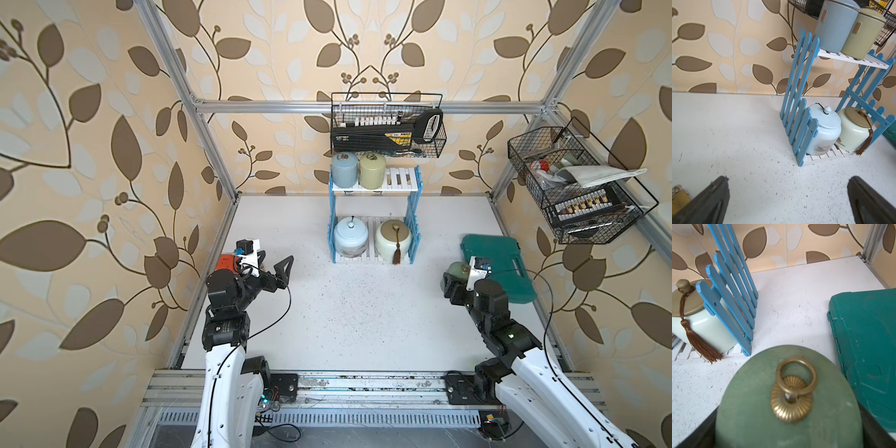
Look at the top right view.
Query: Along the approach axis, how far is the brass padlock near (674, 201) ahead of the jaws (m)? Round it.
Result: Close to 0.07 metres.
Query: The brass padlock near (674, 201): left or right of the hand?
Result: Should be left.
